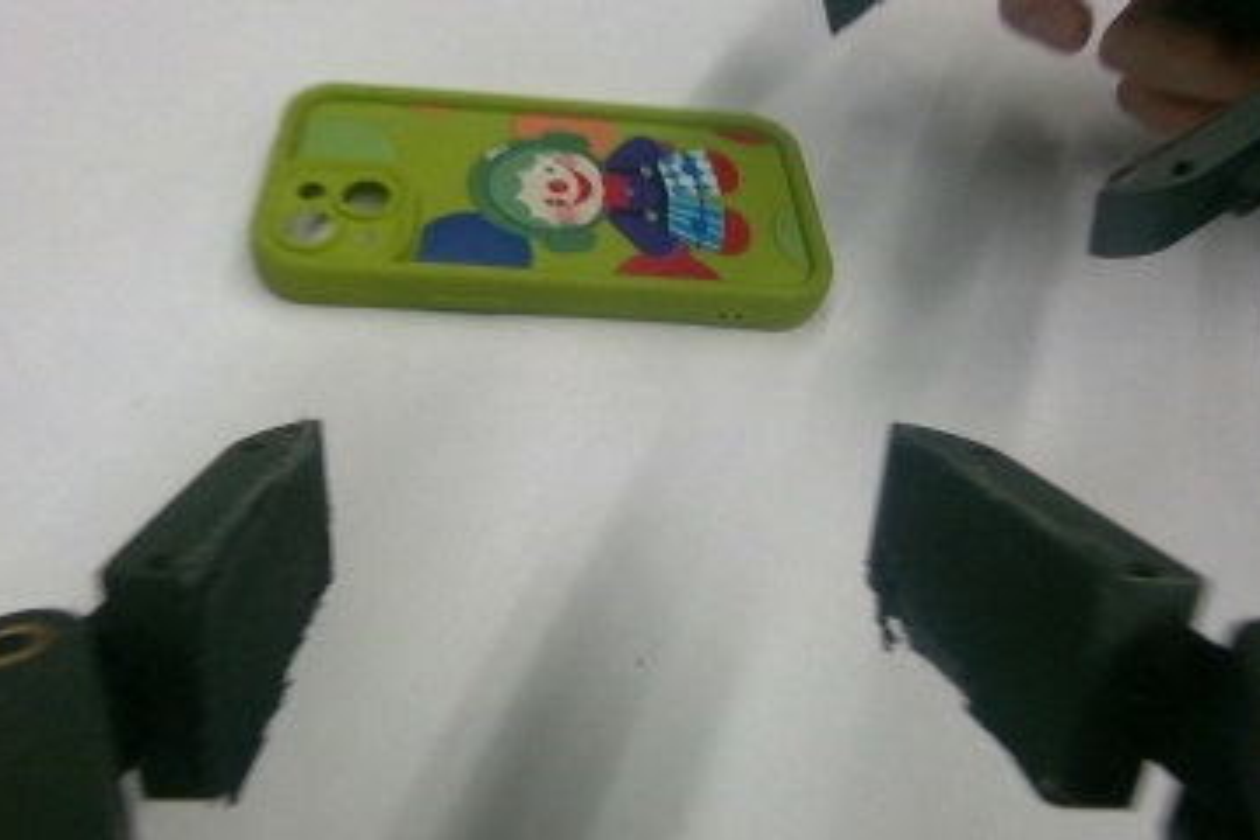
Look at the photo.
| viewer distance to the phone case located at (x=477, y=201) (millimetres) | 205 |
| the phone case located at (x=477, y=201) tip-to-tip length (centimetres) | 15 |
